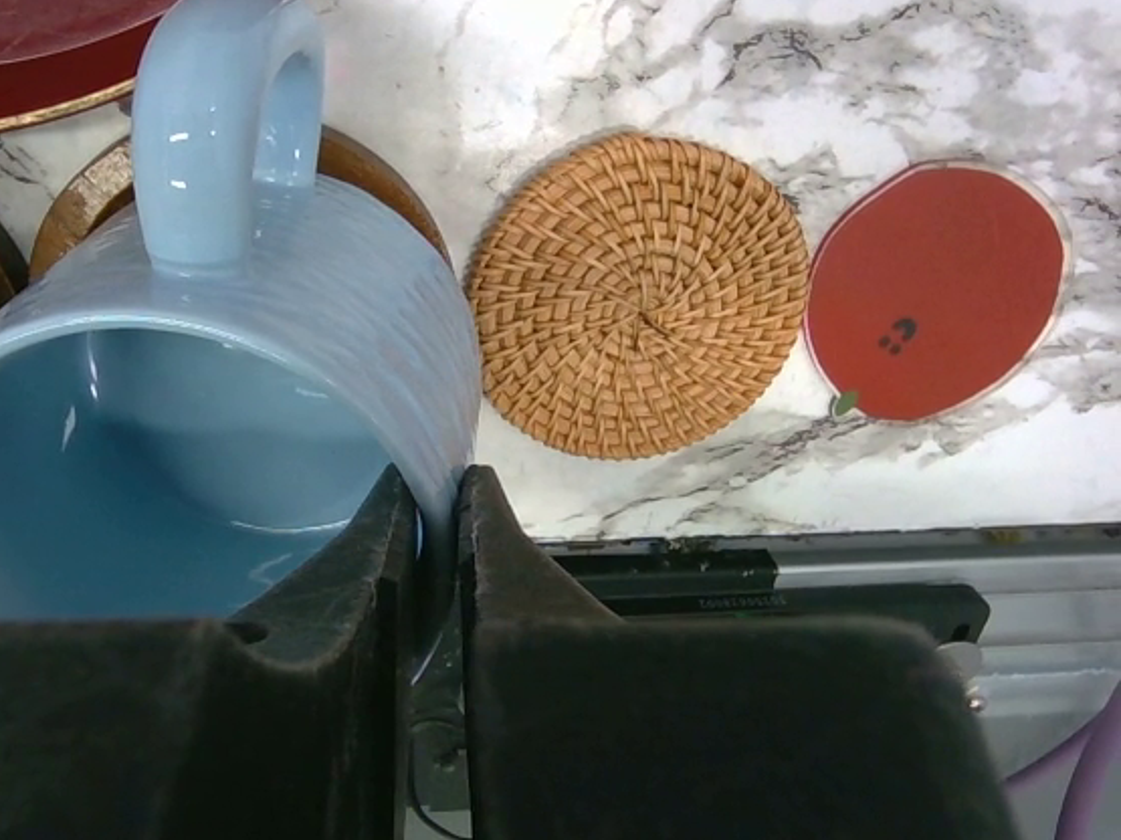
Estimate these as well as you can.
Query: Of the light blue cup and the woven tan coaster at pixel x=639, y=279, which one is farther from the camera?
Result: woven tan coaster
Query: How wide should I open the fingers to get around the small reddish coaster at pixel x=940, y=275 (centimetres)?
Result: 8
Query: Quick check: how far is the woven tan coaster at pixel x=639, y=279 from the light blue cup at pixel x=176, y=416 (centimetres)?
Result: 12
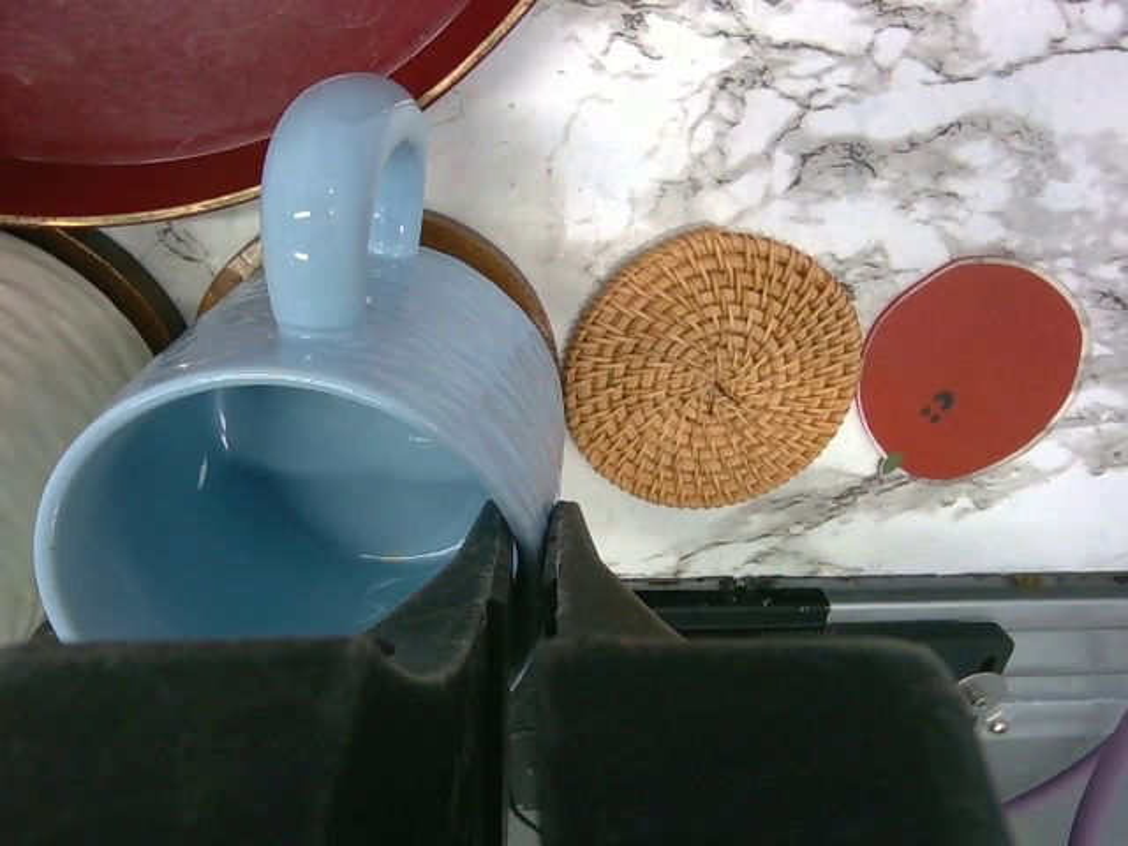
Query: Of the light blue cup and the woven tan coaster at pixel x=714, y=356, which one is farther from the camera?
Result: woven tan coaster
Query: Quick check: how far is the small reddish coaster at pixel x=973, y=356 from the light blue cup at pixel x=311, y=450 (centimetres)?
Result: 22
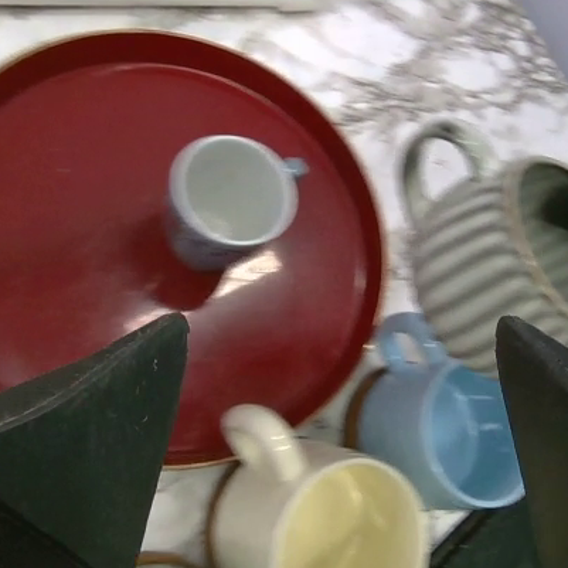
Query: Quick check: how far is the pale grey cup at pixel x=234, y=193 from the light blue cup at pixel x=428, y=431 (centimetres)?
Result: 19
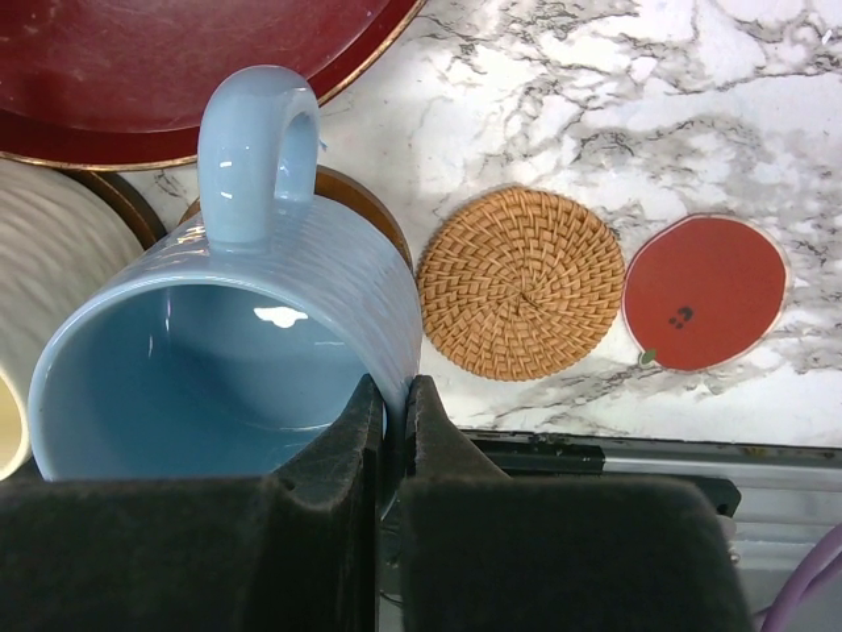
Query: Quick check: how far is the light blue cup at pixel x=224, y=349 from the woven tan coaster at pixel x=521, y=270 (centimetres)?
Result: 13
